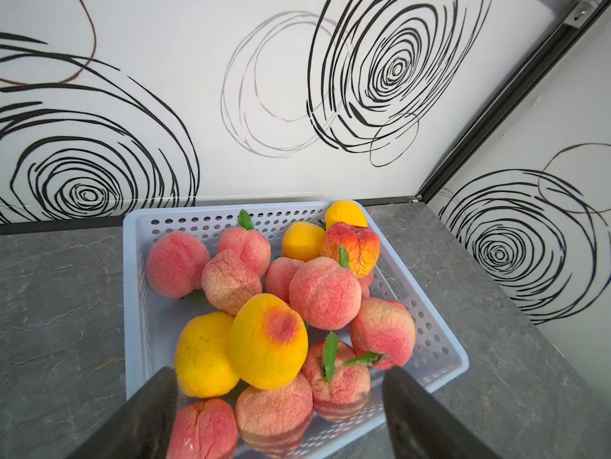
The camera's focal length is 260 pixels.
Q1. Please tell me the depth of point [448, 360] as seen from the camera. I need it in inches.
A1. 12.7

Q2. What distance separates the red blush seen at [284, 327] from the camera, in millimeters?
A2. 210

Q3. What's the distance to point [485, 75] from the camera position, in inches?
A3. 22.0

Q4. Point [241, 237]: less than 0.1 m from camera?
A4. No

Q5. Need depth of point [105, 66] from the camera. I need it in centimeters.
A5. 25.5

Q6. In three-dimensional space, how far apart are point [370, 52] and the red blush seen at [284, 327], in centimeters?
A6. 39.0

